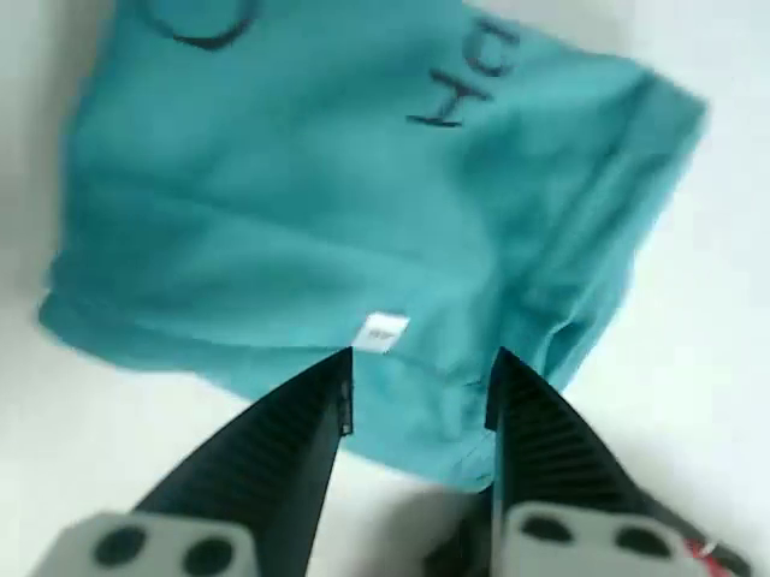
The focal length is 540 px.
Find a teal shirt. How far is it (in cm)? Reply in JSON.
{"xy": [332, 162], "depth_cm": 15.7}
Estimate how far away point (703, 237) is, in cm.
21.0
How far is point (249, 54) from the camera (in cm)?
15.2
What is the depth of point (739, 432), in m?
0.23
